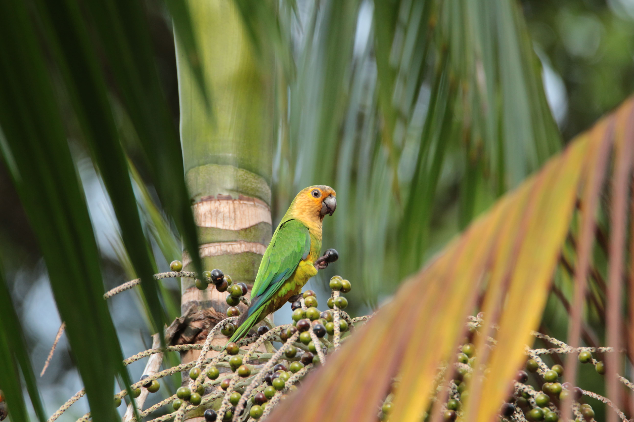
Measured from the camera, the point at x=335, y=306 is 0.709 m away.
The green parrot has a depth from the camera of 1.056 m.
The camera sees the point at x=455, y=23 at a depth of 0.799 m.
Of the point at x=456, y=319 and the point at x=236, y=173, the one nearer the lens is the point at x=456, y=319.
